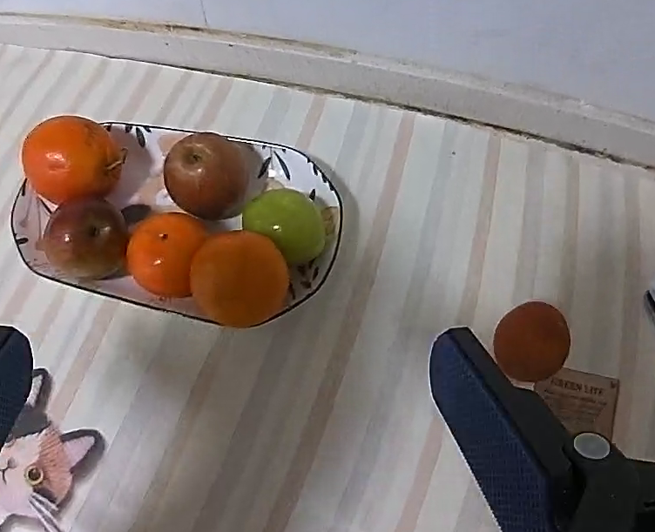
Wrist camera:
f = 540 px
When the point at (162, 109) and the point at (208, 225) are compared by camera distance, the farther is the point at (162, 109).
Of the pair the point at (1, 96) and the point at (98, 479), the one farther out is the point at (1, 96).
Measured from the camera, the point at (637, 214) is 42 centimetres away.
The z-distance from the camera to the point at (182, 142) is 37 centimetres.
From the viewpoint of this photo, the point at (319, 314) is 39 centimetres away.
